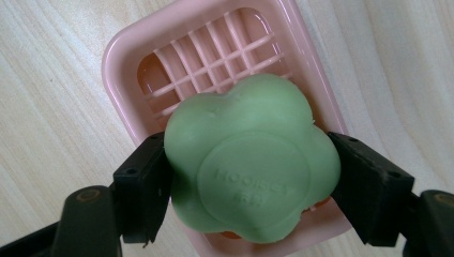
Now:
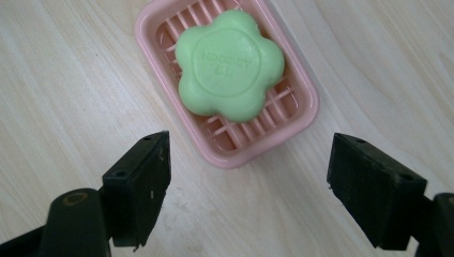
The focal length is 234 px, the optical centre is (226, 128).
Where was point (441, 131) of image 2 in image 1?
out of view
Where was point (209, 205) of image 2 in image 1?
out of view
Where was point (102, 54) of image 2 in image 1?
[58, 79]
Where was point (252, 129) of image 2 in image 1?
hidden
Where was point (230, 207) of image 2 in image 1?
out of view
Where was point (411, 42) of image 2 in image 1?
out of view
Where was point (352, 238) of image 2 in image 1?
out of view
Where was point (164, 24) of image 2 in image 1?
[150, 55]
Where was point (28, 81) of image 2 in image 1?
out of view
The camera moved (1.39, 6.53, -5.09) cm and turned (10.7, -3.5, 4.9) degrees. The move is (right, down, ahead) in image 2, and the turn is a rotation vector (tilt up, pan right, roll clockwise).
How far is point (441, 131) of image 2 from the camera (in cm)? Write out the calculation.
Match in image 1: out of view, so can't triangulate
Estimated depth ≈ 16.9 cm
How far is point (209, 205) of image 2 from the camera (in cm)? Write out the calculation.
Match in image 1: out of view, so can't triangulate
Estimated depth ≈ 18.2 cm
